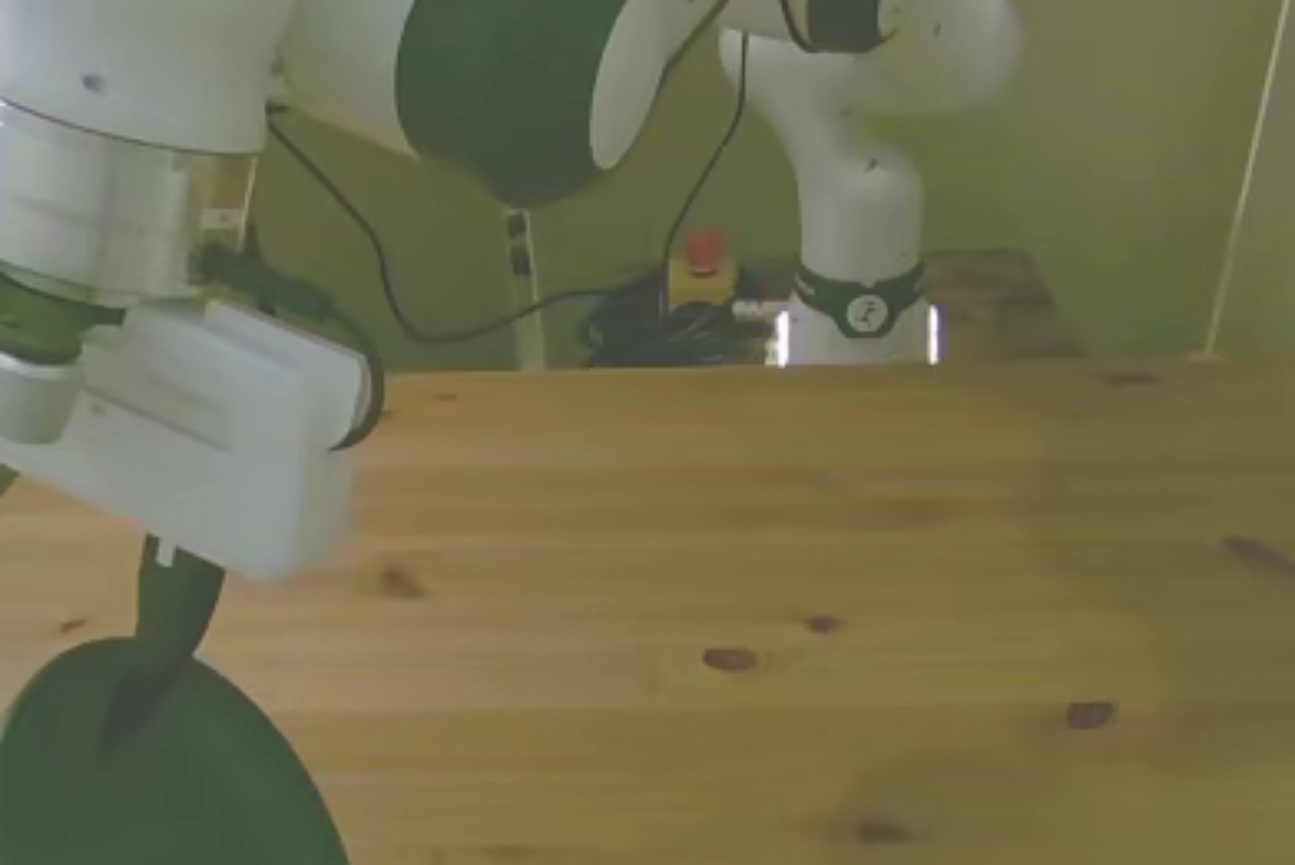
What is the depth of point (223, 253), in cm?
39.8
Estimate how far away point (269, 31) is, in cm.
38.6
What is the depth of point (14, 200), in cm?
36.7
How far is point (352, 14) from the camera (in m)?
0.408
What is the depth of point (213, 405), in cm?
39.7
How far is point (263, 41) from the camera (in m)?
0.386
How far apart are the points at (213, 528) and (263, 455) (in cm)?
3.2
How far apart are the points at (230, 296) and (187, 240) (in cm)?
2.1
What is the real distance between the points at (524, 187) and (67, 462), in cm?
17.3
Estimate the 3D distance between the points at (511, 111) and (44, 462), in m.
0.190
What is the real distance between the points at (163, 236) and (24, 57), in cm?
5.9
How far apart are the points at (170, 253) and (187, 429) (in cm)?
5.4
